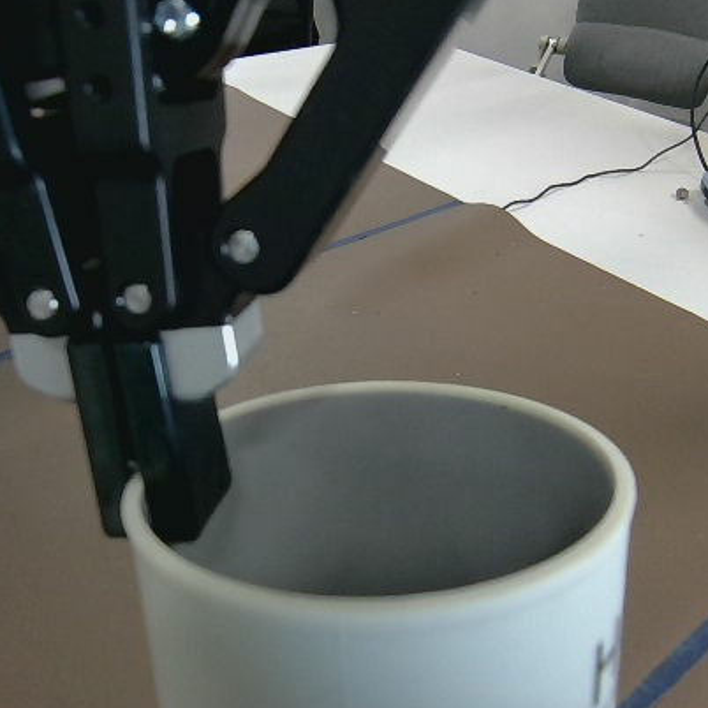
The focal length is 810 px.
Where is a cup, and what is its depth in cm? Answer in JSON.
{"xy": [391, 610], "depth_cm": 11.8}
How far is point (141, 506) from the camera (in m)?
0.150
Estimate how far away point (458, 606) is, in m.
0.118
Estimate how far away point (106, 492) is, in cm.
15.7
